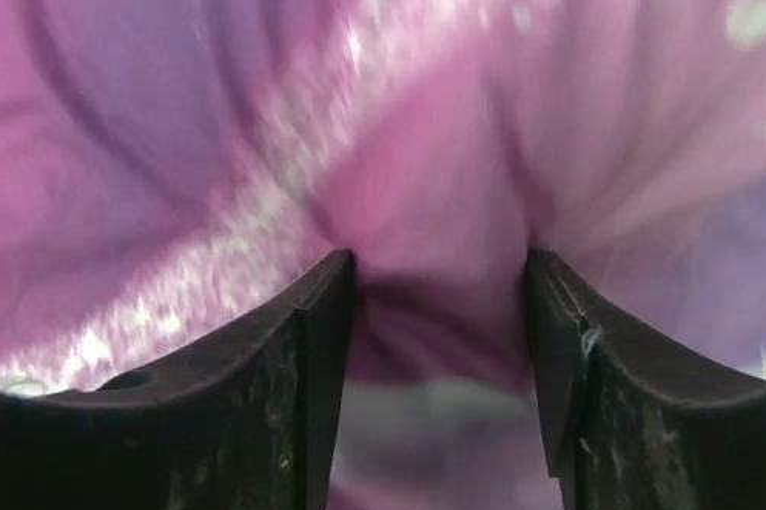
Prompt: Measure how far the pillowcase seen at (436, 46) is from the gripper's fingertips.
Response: About 5.3 cm

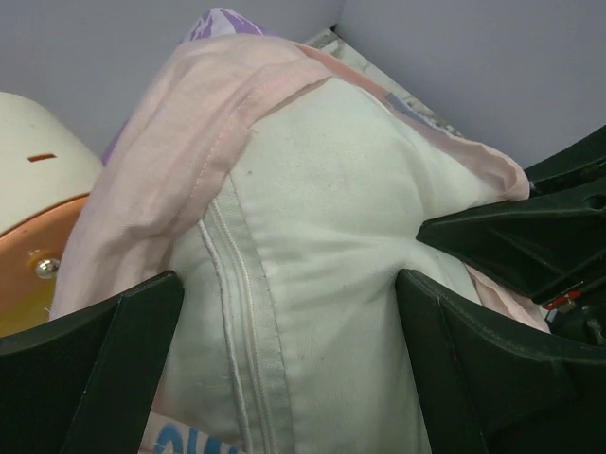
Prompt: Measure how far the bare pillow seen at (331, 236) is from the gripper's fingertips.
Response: About 2.5 cm

